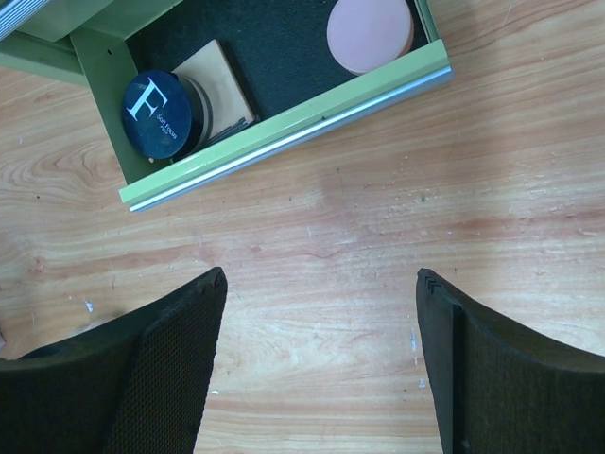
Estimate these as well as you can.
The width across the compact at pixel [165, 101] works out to 6.7 cm.
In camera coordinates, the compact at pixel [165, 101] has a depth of 29.0 cm.
